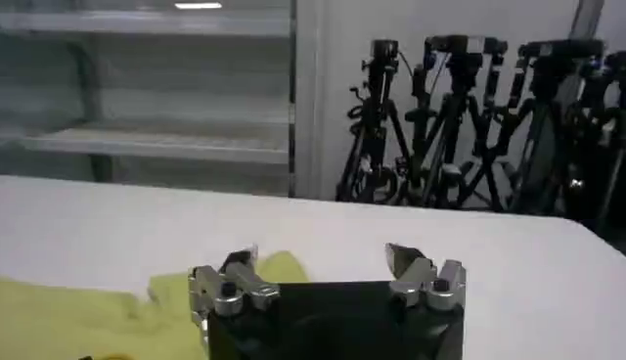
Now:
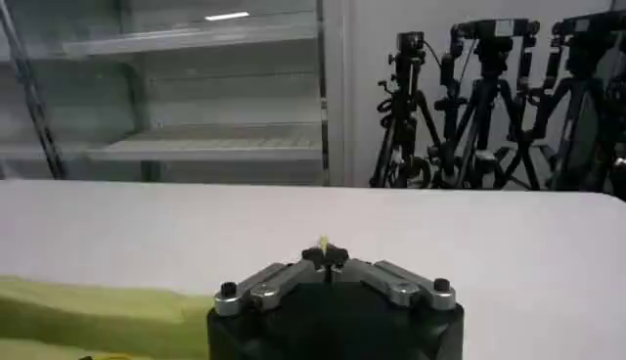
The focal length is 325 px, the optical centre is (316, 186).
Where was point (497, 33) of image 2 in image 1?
[468, 50]
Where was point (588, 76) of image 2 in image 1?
[549, 99]
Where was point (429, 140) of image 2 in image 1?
[398, 150]
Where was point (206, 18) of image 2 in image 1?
[176, 5]
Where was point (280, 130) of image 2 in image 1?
[245, 130]
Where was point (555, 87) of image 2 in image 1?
[518, 107]
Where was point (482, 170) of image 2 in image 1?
[447, 183]
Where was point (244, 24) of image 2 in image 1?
[213, 15]
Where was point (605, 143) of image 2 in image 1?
[561, 163]
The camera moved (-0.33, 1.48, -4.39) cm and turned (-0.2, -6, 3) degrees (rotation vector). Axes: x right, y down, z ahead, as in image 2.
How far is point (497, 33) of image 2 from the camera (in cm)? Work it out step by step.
In image 1: (468, 50)
Lens distortion: small
Without the rotation = (468, 50) rotated by (0.2, 6, -3) degrees = (504, 32)
Parallax in x = 504 - 497 = 7 px, too small to triangulate
Estimated depth ≈ 96.5 cm
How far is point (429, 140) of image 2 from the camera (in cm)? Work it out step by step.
In image 1: (398, 150)
Lens distortion: small
Without the rotation = (398, 150) rotated by (0.2, 6, -3) degrees = (433, 142)
Parallax in x = 433 - 429 = 4 px, too small to triangulate
Estimated depth ≈ 134.7 cm
